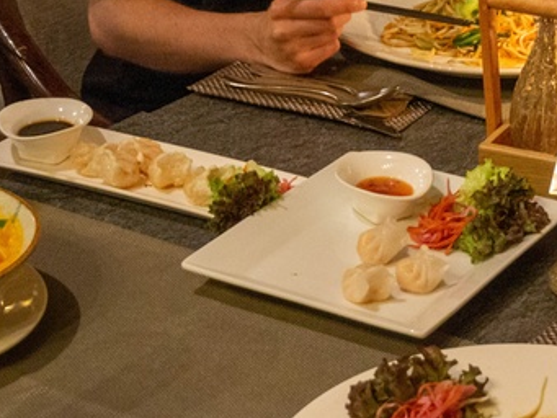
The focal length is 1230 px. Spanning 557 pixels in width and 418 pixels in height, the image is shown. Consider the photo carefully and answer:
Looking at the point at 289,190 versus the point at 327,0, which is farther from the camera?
the point at 327,0

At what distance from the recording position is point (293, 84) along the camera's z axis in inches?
76.8

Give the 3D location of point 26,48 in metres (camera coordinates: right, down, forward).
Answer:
(-0.45, -0.29, 2.34)

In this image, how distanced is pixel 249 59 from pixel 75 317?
2.70 ft

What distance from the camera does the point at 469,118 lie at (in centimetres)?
188

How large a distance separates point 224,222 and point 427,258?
11.5 inches

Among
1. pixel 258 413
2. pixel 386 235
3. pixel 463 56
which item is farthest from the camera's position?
pixel 463 56

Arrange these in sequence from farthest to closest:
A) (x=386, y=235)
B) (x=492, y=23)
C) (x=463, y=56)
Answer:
(x=463, y=56) > (x=492, y=23) > (x=386, y=235)

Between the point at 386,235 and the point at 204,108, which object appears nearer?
the point at 386,235

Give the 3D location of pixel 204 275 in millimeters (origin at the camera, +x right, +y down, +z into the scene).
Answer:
(-83, 76, 1422)

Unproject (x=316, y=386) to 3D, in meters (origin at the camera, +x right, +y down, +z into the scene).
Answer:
(0.04, 0.18, 1.23)

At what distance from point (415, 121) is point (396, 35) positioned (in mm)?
300

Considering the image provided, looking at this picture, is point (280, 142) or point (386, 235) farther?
point (280, 142)

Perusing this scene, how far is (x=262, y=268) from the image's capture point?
142cm

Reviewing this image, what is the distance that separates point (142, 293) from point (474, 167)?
0.53 m

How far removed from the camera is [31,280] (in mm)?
1422

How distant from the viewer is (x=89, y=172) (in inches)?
65.8

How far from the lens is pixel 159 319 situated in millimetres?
1371

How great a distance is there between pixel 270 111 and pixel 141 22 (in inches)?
18.1

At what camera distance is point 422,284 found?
52.9 inches

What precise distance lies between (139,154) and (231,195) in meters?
0.20

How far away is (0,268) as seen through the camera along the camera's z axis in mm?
1301

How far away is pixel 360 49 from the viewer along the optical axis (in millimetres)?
2076
